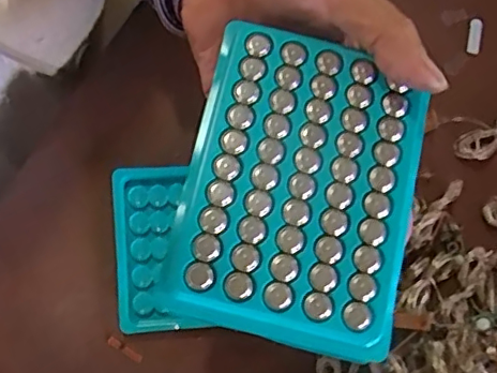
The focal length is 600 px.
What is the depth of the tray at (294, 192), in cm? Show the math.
Endpoints: (335, 42), (268, 340)
True span ≈ 12.5 cm
Apparent span = √((335 - 268)² + (340 - 42)²) = 305 px
Depth = focal length × true span / apparent span = 600 × 12.5 / 305 = 24.6 cm
